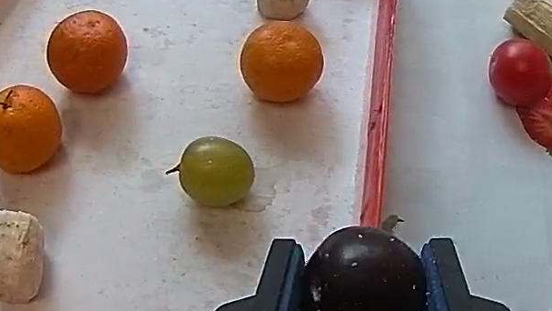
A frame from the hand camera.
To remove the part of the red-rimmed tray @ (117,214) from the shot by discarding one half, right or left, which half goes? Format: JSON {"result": "left"}
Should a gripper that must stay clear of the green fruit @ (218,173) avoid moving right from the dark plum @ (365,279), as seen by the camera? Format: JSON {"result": "no"}
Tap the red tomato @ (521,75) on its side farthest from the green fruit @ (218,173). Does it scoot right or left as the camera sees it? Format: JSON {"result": "left"}
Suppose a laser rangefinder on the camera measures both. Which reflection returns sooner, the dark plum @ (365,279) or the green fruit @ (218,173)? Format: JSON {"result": "the dark plum"}
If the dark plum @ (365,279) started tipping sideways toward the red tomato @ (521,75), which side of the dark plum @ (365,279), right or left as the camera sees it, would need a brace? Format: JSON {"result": "right"}
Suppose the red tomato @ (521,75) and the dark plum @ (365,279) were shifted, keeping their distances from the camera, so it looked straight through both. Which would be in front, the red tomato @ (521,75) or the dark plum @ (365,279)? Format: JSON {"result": "the dark plum"}
